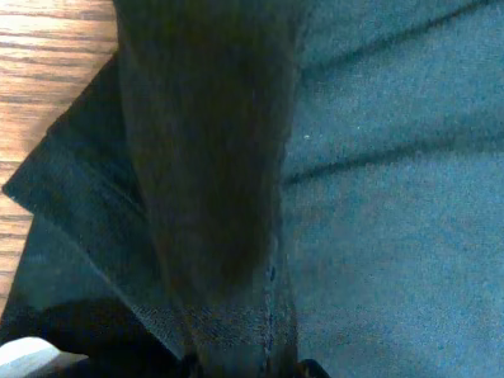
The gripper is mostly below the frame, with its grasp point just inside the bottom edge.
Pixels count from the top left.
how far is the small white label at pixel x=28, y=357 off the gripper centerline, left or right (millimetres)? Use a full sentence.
Compared with the fingertips, the small white label at pixel x=28, y=357 sits off to the side by 71 millimetres to the left.
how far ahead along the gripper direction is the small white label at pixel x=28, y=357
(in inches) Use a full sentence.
Looking down the gripper's axis, the fingertips are behind the small white label at pixel x=28, y=357 by 1.1 inches.
